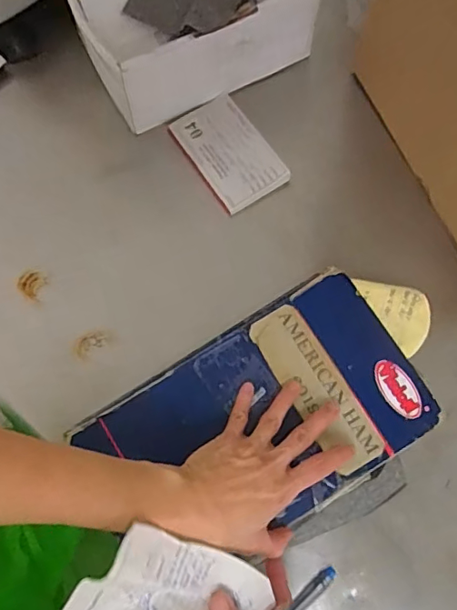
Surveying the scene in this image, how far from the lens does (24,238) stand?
1.703ft

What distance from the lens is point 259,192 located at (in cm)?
51.2

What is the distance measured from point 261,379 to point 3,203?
313 millimetres

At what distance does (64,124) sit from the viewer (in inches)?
21.65

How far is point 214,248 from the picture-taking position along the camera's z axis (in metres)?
0.508

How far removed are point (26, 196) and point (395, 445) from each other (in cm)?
41.9

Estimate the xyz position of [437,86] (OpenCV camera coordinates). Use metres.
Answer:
(0.195, -0.201, 0.510)

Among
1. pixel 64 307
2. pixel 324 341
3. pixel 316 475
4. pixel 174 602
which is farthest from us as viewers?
pixel 64 307

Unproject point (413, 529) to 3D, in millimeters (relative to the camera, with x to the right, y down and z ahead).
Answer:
(156, 189, 424)

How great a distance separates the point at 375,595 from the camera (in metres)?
0.409

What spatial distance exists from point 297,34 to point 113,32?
0.170 m

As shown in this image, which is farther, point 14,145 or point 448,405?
point 14,145

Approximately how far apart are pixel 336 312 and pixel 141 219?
212 mm

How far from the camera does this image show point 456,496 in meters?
0.438

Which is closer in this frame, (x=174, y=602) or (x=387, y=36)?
(x=174, y=602)

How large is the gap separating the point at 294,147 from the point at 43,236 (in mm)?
272

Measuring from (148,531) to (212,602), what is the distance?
0.085 metres

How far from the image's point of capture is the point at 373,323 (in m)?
0.448

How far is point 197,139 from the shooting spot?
0.532m

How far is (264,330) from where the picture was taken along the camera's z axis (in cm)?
44.4

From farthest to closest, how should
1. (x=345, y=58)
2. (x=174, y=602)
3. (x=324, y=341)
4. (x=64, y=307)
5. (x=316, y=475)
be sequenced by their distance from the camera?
(x=345, y=58) > (x=64, y=307) > (x=324, y=341) > (x=316, y=475) > (x=174, y=602)

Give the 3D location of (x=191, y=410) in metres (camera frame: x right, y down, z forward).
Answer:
(-0.031, 0.088, 0.428)
